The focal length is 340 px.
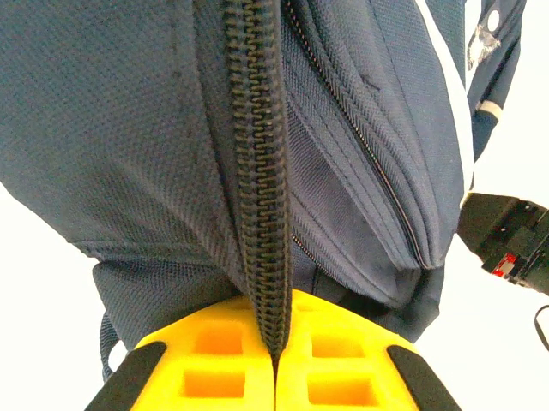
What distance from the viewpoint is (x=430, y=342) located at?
1.621 ft

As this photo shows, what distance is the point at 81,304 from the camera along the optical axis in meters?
0.168

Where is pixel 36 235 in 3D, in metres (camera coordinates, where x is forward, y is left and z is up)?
(0.149, 0.105, -0.014)

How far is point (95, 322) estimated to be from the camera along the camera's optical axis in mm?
175

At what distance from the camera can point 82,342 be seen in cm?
17.3

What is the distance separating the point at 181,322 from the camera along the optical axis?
0.071 m

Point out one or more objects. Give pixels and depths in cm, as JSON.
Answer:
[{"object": "zipper", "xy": [258, 172], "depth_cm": 5.5}]

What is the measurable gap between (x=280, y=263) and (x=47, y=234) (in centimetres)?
13.7

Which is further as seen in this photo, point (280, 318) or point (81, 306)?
point (81, 306)

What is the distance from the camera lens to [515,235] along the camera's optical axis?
0.252 metres

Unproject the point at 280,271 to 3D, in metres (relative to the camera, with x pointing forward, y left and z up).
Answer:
(0.062, -0.002, -0.012)

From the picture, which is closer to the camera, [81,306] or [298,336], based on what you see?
[298,336]

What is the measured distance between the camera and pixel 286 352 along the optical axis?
62mm

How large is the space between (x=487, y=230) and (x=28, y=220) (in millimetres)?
305

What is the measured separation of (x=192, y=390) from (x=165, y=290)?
24mm

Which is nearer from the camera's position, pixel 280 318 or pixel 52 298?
pixel 280 318

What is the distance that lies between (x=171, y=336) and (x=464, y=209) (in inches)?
11.35

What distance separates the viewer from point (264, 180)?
0.055 m
